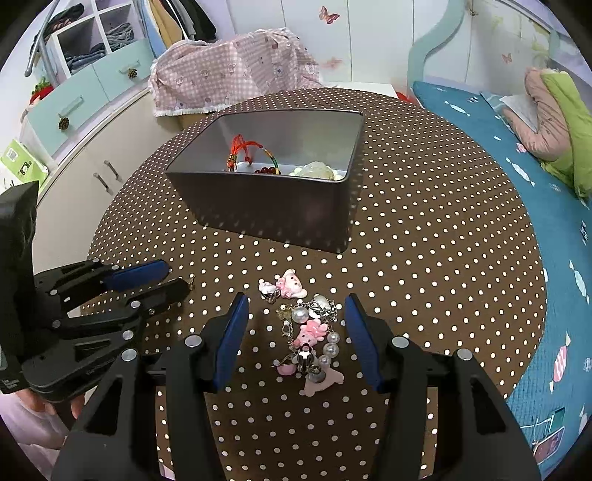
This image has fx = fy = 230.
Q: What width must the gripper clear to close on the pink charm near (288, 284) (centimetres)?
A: Best guess: 1.6 cm.
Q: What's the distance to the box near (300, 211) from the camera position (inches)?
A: Approximately 5.6 in.
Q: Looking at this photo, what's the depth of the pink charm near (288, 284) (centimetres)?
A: It's about 15.3 cm away.
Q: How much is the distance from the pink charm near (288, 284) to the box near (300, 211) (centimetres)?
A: Looks like 5.0 cm.
